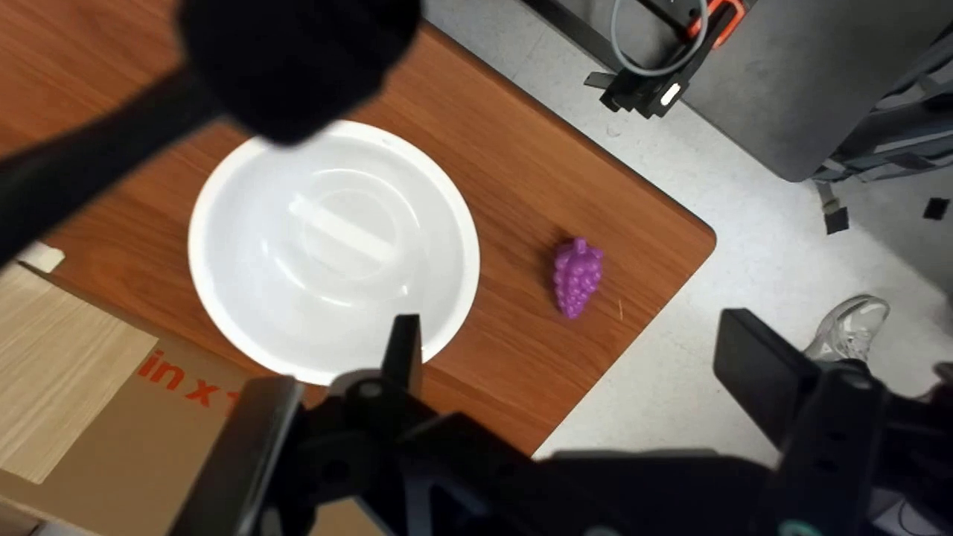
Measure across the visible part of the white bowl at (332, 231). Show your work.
Real size ~ 21.5 cm
Edges: (195, 284), (471, 217)
Size in pixels = sqrt((471 - 195)**2 + (284 - 217)**2) = 284 px
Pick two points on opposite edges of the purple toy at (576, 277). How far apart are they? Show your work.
Real size ~ 3.6 cm
Edges: (555, 275), (598, 280)
Size in pixels = sqrt((598 - 555)**2 + (280 - 275)**2) = 43 px
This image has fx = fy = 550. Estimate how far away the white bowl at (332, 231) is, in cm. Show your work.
Depth = focal length * real size / size in pixels = 550 * 21.5 / 284 = 41.6 cm
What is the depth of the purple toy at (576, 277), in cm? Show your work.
Depth = focal length * real size / size in pixels = 550 * 3.6 / 43 = 46.0 cm
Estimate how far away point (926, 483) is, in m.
0.113
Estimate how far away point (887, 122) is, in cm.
101.0
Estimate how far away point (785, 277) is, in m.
1.391
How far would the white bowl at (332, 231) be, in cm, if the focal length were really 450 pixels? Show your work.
Depth = focal length * real size / size in pixels = 450 * 21.5 / 284 = 34.1 cm
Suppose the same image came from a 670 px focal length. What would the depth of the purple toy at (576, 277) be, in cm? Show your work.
Depth = focal length * real size / size in pixels = 670 * 3.6 / 43 = 56.1 cm
